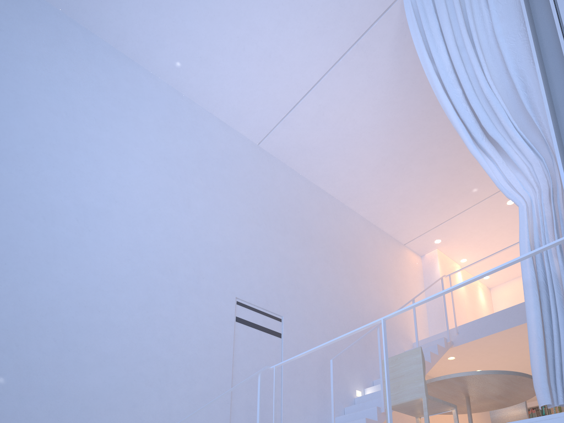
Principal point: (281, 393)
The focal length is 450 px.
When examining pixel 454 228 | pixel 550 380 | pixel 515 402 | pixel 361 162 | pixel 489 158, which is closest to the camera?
pixel 550 380

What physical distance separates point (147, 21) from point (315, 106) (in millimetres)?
1067

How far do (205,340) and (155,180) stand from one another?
0.95 metres

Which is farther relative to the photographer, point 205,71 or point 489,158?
point 205,71

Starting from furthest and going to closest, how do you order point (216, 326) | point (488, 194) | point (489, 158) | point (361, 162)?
1. point (488, 194)
2. point (361, 162)
3. point (216, 326)
4. point (489, 158)

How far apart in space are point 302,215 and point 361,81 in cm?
90

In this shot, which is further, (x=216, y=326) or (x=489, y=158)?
(x=216, y=326)

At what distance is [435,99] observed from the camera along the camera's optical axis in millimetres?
2871

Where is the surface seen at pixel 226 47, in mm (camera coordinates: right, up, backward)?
(-316, 1973, -2584)

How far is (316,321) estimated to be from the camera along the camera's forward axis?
3.17 metres

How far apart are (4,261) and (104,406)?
738 millimetres

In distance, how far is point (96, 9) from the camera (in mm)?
2403

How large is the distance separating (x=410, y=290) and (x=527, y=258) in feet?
9.36

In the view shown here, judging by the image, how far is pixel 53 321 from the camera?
79.0 inches

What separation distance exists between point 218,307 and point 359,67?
1651 mm

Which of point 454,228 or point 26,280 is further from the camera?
point 454,228

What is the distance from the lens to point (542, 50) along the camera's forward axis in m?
1.57

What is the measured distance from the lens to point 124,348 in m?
2.19

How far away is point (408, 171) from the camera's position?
342 centimetres

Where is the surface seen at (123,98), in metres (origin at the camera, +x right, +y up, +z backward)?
(-0.89, 1.65, -2.54)

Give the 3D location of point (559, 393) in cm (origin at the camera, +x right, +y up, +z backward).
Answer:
(82, 0, -135)

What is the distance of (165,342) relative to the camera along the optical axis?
235 cm

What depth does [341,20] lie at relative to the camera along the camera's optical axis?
2446 mm
